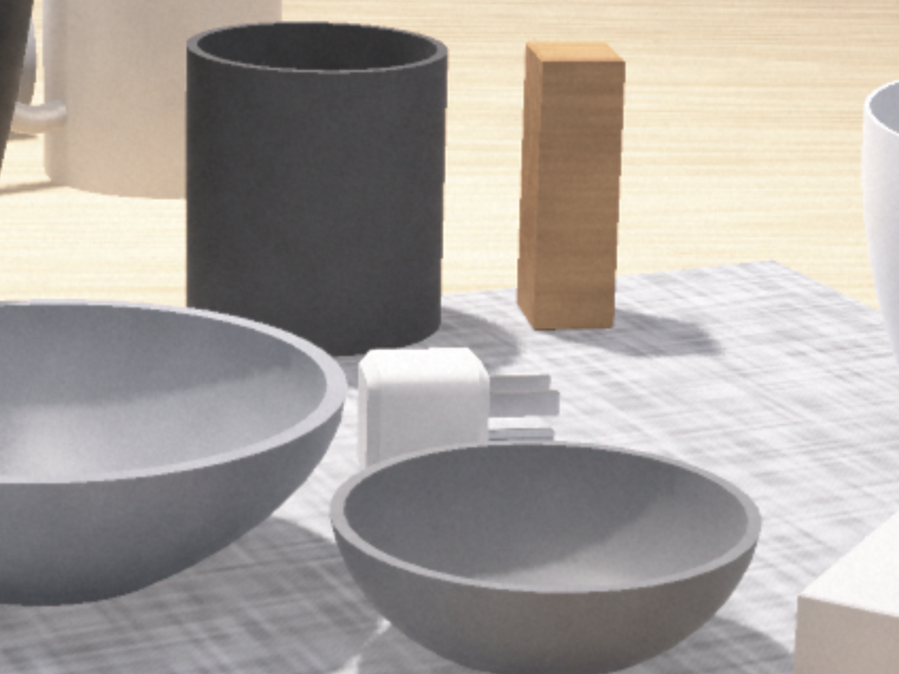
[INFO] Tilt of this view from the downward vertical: 73 degrees
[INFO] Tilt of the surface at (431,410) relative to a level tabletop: 90 degrees
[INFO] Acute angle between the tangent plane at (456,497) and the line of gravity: 25 degrees
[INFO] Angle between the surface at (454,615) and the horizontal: 67 degrees
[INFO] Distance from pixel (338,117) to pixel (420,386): 12.0 centimetres
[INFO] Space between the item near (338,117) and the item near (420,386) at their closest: 8.9 centimetres
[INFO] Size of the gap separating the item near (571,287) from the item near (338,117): 2.5 centimetres
